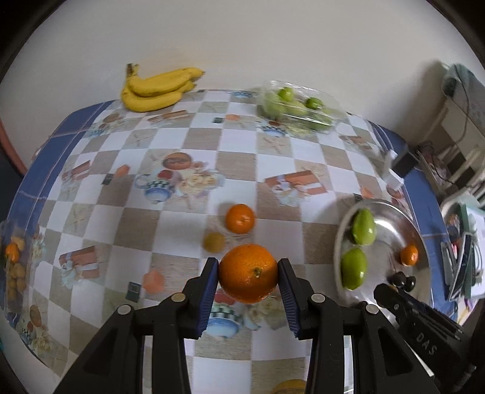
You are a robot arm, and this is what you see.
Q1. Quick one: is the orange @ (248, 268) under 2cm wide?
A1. no

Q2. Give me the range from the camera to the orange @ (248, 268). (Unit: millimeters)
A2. Close to 105mm.

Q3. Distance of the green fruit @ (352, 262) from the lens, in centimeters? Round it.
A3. Looks like 20cm.

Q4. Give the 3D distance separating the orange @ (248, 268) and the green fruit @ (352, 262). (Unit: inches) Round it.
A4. Looks like 7in.

